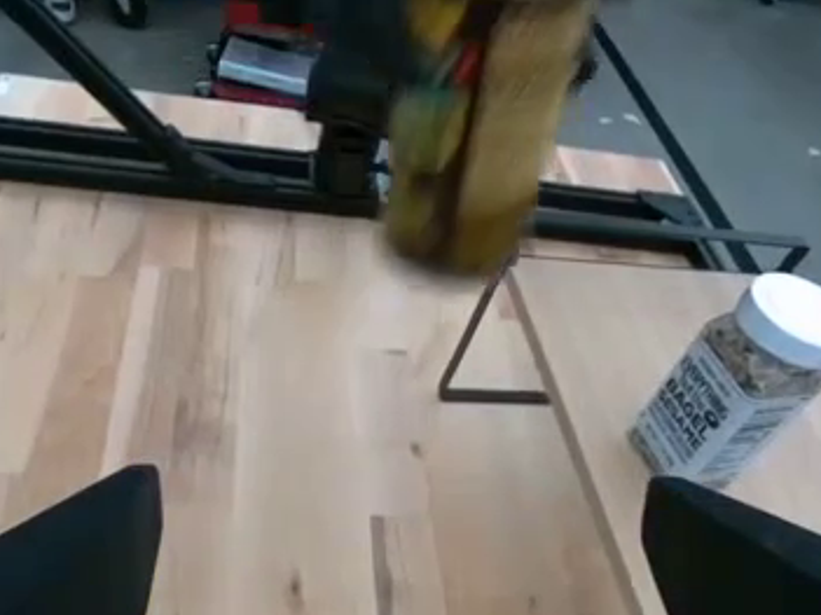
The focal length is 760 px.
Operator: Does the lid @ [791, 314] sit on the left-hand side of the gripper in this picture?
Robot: no
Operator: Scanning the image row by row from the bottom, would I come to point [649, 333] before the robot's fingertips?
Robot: no
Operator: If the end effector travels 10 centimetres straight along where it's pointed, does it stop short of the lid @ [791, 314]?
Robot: yes
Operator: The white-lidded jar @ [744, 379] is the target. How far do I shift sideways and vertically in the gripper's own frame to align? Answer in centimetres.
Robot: 16 centimetres to the right, 6 centimetres down
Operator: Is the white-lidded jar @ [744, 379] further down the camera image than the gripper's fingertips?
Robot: no
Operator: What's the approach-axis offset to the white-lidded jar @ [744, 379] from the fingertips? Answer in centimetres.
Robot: 20 centimetres
